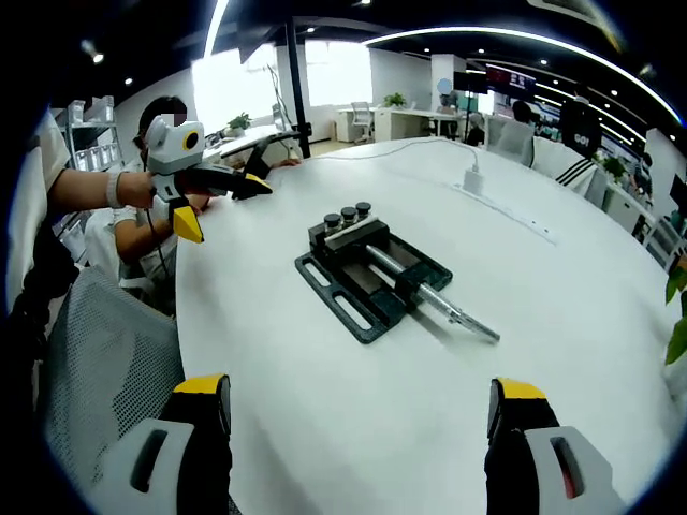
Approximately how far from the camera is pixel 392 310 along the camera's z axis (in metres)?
0.205

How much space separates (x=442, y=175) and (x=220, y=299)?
56.3 cm

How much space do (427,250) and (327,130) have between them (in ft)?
16.100

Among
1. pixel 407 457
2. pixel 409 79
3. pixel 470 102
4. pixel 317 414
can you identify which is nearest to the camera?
pixel 407 457

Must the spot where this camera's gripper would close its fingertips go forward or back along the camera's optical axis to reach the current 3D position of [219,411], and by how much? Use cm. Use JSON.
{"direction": "back", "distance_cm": 5.9}

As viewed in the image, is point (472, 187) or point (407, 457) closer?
point (407, 457)

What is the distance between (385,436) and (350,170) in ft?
1.919

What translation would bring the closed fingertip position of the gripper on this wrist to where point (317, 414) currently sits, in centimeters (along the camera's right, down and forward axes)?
(-3.4, 5.3, 3.2)

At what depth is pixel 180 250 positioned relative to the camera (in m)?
0.353

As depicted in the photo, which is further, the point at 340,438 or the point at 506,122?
the point at 506,122

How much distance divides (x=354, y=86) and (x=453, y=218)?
16.798 ft

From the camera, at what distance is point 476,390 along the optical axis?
0.159 m

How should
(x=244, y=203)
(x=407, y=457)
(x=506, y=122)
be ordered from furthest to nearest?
(x=506, y=122) > (x=244, y=203) > (x=407, y=457)

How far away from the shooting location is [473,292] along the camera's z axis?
0.788 ft

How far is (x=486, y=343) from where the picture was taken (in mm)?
190

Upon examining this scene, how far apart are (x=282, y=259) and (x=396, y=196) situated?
257 millimetres

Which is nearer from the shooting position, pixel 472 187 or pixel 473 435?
pixel 473 435

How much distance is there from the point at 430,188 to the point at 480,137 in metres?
3.859

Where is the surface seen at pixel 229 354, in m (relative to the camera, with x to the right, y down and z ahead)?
(-0.128, 0.085, 0.198)

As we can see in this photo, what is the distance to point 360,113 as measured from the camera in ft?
11.859

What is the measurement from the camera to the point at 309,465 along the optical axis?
0.409 ft

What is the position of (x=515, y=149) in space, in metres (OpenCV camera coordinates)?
(1.294, -0.984, 1.281)

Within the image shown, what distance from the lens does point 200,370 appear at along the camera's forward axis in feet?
0.599

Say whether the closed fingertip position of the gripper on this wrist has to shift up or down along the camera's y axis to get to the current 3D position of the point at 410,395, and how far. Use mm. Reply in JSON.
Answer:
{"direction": "down", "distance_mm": 40}

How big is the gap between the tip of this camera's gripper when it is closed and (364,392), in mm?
59

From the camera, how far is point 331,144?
164.98 inches

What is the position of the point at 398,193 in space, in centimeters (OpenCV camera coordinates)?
(9.1, -16.0, 43.8)
